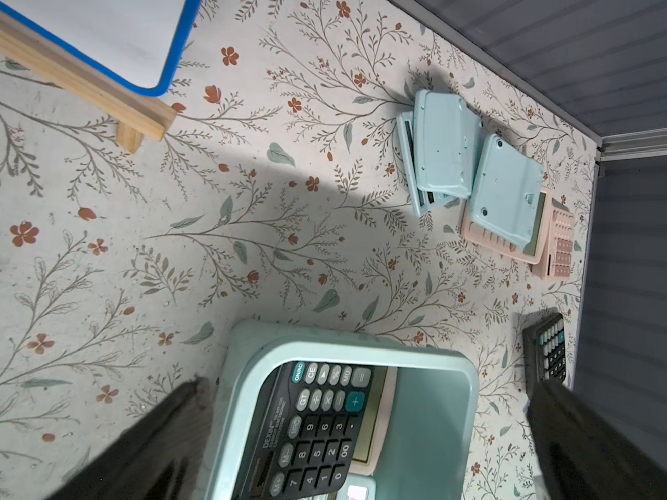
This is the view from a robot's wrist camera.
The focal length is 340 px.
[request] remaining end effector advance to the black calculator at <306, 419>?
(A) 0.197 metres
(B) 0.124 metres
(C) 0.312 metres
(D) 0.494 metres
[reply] B
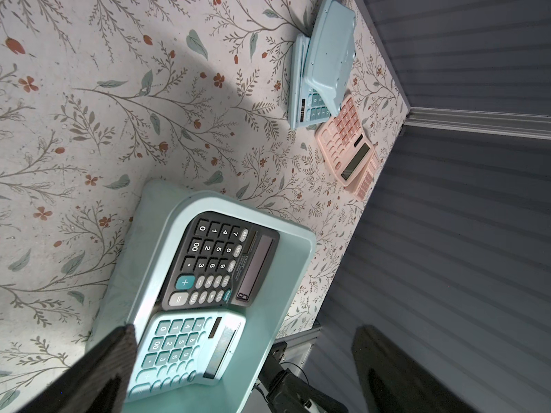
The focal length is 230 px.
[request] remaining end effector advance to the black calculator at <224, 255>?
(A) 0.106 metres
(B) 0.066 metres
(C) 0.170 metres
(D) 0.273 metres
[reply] C
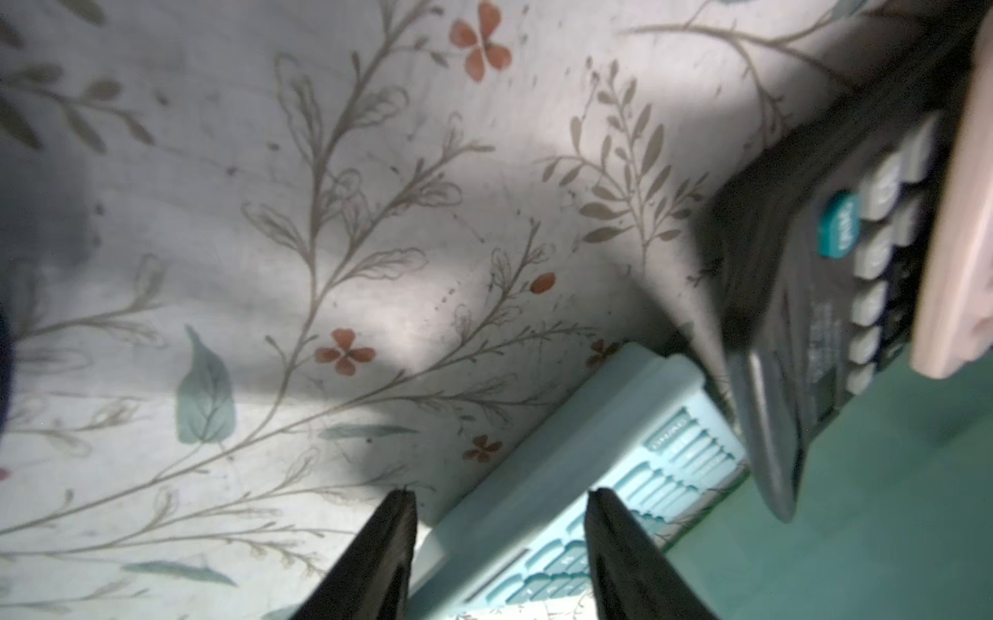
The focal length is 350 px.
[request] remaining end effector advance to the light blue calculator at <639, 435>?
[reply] 0.013 metres.
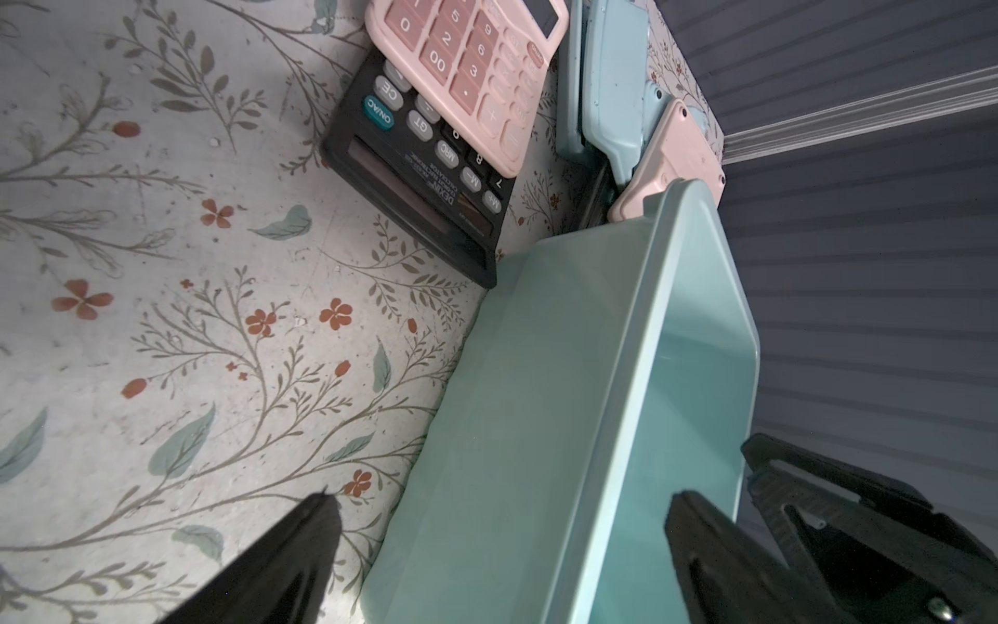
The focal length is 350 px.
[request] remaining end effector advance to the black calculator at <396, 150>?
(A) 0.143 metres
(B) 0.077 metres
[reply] A
